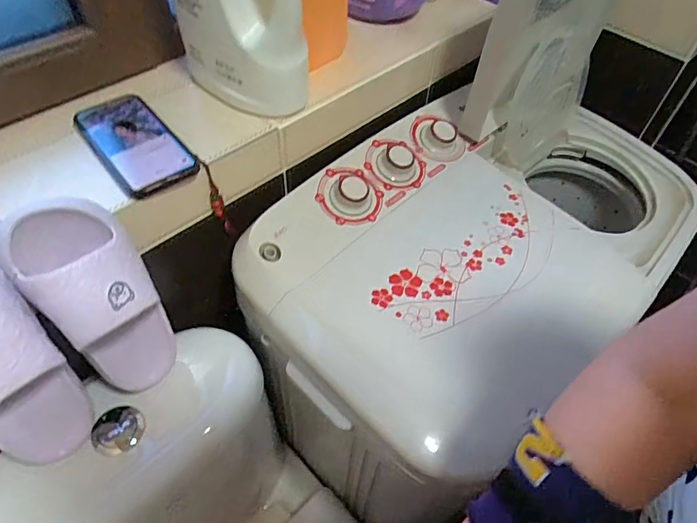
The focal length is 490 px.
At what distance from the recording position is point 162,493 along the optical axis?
0.61 meters

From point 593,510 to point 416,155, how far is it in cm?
50.0

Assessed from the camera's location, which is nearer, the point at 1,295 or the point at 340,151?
the point at 1,295

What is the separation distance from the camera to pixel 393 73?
67.2cm

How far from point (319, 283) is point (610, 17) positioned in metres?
0.69

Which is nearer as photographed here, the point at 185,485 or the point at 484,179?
the point at 185,485

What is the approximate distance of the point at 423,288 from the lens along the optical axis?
58.5cm

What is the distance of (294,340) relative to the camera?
1.843 feet

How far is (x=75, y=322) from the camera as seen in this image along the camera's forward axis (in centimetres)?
44.7

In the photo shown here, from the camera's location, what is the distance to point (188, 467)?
2.072 feet

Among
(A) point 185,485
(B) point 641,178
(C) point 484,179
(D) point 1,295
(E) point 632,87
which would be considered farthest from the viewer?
(E) point 632,87

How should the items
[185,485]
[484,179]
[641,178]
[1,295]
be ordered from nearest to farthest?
[1,295], [185,485], [484,179], [641,178]

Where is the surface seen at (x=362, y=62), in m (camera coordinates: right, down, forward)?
(0.023, -0.326, 0.797)

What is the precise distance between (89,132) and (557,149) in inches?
28.80

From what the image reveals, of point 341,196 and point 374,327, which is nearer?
point 374,327

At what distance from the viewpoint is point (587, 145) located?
2.788ft

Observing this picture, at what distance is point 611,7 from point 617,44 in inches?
4.16

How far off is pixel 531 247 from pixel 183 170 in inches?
17.19

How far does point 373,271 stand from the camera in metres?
0.59

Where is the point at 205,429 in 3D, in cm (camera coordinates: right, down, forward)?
(-19.2, 22.6, 65.3)

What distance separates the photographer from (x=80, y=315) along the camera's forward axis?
0.45 metres

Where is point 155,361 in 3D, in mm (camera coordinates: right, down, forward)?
(-218, 113, 549)

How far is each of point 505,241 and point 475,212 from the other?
2.26 inches
